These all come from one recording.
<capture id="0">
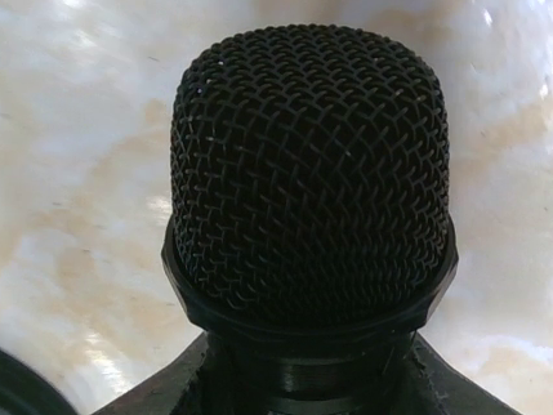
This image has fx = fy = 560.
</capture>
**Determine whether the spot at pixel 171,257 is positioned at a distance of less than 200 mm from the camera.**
Yes

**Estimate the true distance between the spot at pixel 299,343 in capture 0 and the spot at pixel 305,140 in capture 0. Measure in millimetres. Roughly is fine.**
31

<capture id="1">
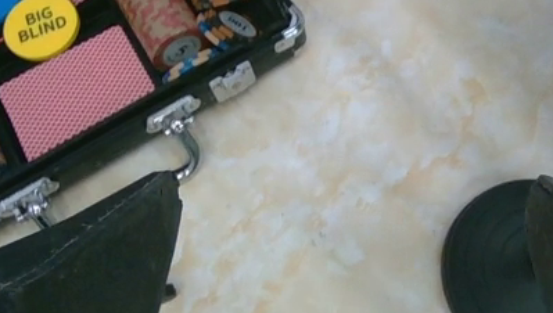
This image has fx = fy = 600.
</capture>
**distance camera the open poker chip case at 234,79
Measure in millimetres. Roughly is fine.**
372

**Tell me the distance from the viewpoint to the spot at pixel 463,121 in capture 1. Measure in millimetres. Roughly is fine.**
379

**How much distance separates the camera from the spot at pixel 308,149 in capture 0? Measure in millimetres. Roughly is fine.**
70

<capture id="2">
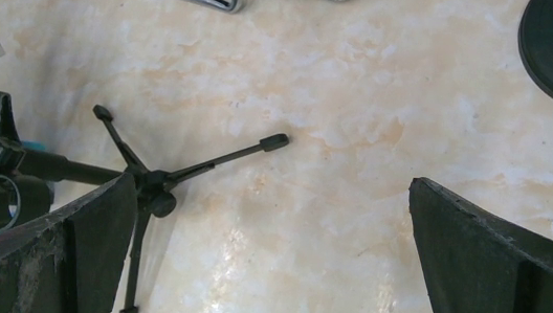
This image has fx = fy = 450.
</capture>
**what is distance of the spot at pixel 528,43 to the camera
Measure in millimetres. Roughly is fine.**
295

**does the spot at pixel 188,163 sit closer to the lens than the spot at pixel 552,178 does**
No

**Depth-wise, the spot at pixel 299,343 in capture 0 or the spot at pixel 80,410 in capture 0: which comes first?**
spot at pixel 299,343 in capture 0

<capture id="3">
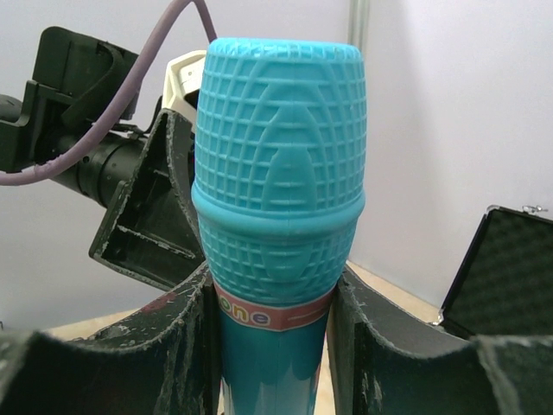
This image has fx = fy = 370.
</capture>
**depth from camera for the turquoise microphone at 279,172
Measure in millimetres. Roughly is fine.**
73

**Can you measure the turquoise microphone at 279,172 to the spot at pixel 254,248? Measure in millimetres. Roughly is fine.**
18

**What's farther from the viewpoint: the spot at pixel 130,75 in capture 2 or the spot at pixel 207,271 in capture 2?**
spot at pixel 130,75 in capture 2

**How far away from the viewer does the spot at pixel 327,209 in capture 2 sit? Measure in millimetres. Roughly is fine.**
345

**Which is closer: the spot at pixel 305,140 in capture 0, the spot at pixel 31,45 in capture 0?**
spot at pixel 305,140 in capture 0

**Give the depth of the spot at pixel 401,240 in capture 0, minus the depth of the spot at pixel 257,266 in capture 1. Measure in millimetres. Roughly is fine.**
-288

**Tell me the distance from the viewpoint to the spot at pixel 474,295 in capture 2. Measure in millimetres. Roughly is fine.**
102

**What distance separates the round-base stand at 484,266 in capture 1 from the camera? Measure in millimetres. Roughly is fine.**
331

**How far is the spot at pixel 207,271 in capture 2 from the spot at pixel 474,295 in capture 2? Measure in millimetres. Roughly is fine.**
301

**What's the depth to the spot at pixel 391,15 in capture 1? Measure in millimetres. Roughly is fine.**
414

